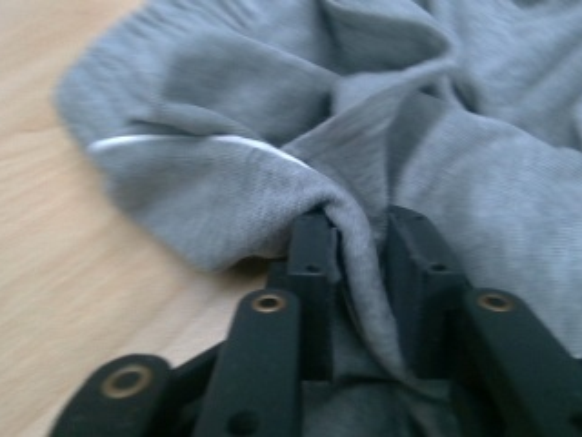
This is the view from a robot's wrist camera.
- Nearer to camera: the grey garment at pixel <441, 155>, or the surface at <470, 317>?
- The surface at <470, 317>.
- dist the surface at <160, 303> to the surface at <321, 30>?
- 12.2 centimeters.
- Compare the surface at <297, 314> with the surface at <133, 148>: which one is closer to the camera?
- The surface at <297, 314>.
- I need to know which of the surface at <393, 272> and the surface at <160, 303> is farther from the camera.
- The surface at <160, 303>.
